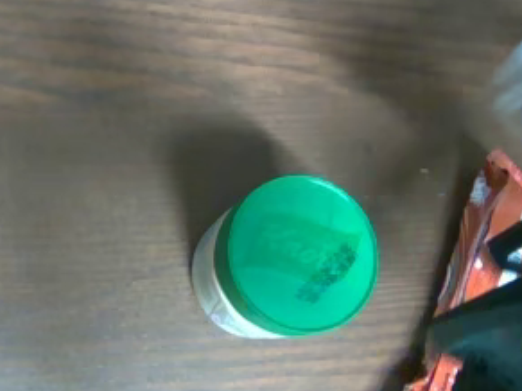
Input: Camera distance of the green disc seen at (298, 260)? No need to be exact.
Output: 24 cm.
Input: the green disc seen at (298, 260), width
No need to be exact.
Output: 7 cm.
